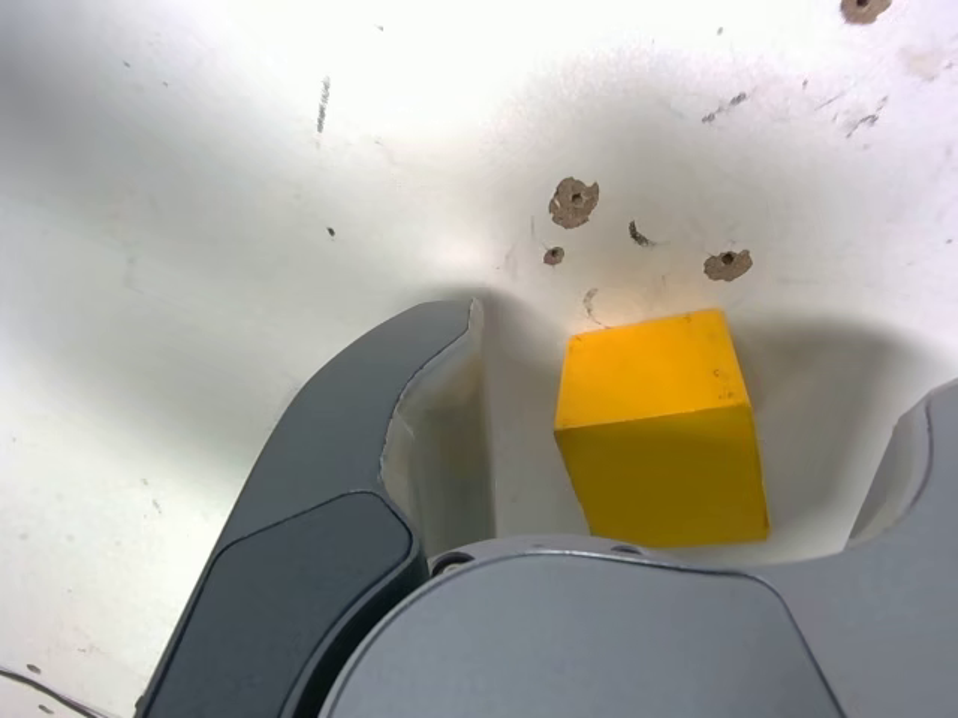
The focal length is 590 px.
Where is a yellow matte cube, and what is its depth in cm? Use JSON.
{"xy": [653, 415], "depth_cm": 11.9}
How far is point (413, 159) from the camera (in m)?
0.142
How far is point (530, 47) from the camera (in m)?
0.124
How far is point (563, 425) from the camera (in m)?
0.124
